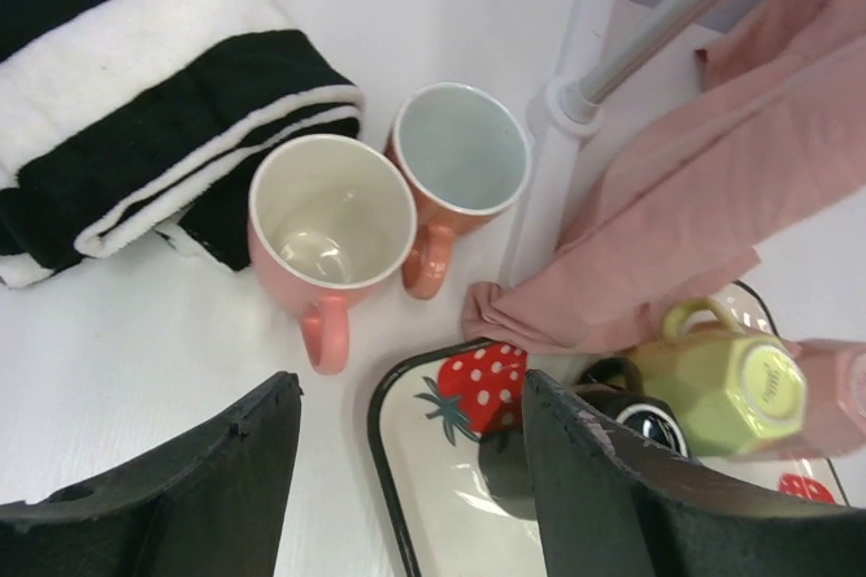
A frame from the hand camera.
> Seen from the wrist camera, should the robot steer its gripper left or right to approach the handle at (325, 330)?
left
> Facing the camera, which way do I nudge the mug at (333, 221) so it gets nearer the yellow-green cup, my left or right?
left
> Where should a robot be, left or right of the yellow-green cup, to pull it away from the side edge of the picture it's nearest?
left
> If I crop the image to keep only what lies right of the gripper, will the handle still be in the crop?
no
